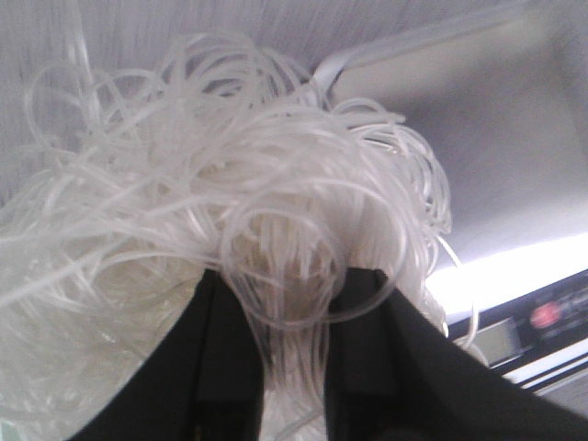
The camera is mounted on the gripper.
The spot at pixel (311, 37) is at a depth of 283 millimeters.
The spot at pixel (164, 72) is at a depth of 260 millimeters.
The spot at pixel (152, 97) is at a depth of 258 millimeters.
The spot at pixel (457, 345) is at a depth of 81 millimeters.
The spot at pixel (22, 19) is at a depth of 259 millimeters.
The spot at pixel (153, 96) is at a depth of 257 millimeters.
